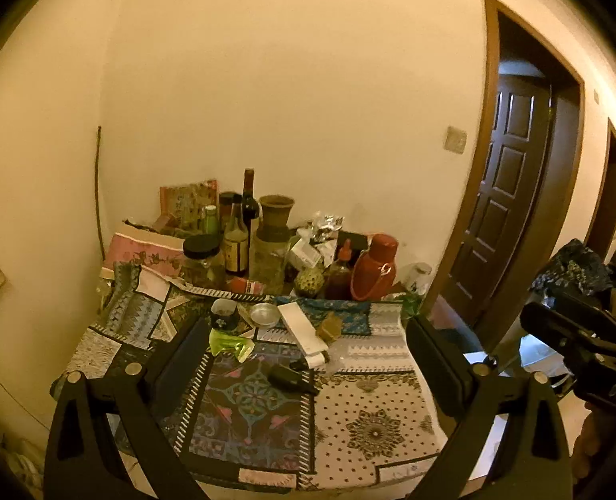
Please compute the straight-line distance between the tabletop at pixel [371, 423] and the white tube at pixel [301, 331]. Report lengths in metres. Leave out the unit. 0.231
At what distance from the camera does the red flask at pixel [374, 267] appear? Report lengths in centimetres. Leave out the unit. 52.6
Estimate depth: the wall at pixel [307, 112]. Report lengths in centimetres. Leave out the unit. 63.3
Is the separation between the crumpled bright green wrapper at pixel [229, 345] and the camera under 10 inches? no
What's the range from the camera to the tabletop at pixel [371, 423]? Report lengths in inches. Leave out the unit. 12.8
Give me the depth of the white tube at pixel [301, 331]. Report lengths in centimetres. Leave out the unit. 48.0
